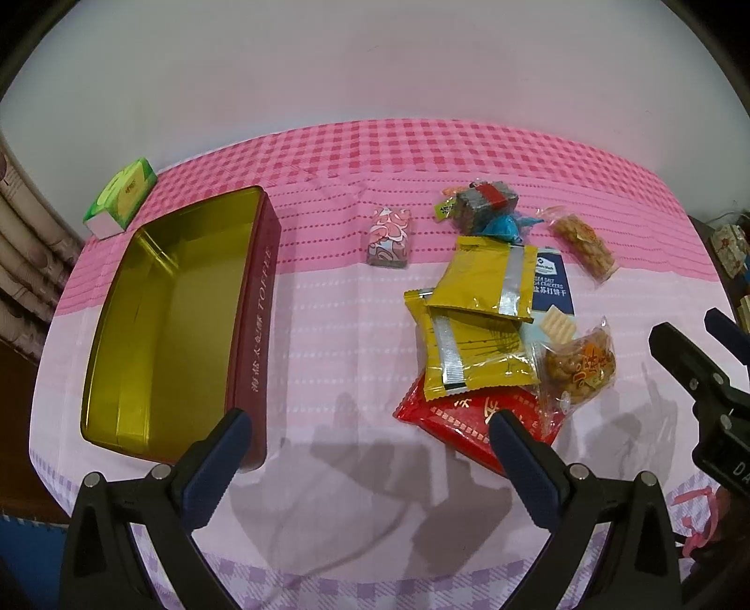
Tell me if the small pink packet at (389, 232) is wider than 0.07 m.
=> no
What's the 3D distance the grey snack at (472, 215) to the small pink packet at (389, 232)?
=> around 2.9 in
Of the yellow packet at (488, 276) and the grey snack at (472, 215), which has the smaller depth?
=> the yellow packet
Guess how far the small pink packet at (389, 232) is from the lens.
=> around 8.6 in
